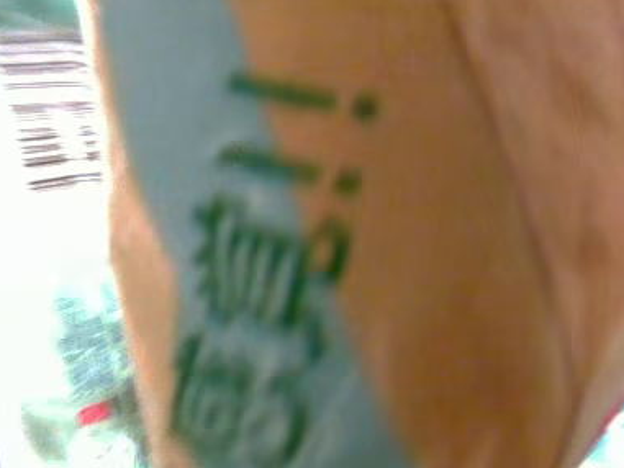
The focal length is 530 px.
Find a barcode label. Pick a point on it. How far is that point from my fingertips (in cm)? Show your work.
Where the fingertips would meet: pixel (360, 441), depth ≈ 9.5 cm
Barcode label: pixel (40, 63), depth ≈ 7.4 cm
Ahead = object depth - fingertip depth = 7.4 - 9.5 = -2.1 cm
Right of the fingertips ≈ -4.5 cm
Down from the fingertips ≈ -6.0 cm
Straight-line distance = sqrt(ahead^2 + right^2 + down^2) = sqrt((-2.1)^2 + (-4.5)^2 + (-6.0)^2) = 7.8 cm
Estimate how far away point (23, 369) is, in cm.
8.8
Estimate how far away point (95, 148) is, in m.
0.08
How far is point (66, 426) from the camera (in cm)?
9.8
